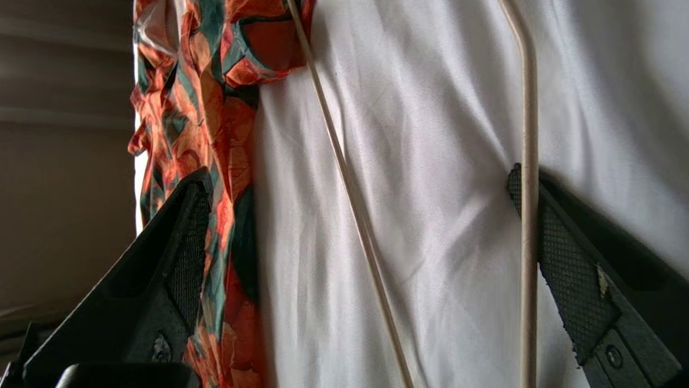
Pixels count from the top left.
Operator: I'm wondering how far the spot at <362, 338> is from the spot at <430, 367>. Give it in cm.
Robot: 4.5 centimeters
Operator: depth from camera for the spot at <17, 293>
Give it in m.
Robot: 1.263 meters
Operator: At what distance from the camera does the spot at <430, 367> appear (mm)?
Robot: 151 millimeters
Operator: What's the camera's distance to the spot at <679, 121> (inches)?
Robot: 3.3 inches
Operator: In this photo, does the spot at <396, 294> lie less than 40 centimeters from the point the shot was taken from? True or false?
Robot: True
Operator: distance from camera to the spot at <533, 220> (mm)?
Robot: 100 millimeters
